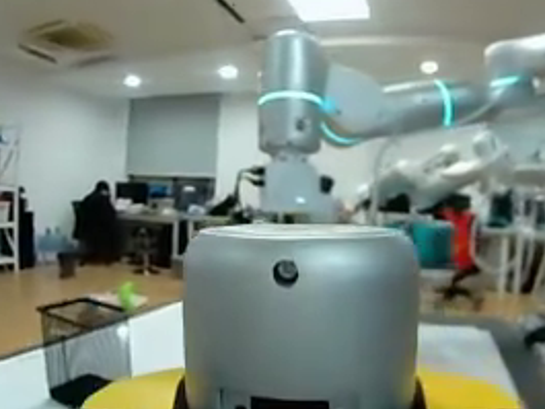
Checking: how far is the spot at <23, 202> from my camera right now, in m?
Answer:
around 4.731 meters
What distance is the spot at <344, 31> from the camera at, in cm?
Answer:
around 386.8 centimeters
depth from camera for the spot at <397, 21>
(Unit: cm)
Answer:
around 354.5 centimeters
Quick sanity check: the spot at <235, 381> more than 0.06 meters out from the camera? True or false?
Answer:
true
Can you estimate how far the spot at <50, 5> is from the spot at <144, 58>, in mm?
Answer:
around 1571 millimeters
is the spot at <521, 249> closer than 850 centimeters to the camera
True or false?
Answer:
true
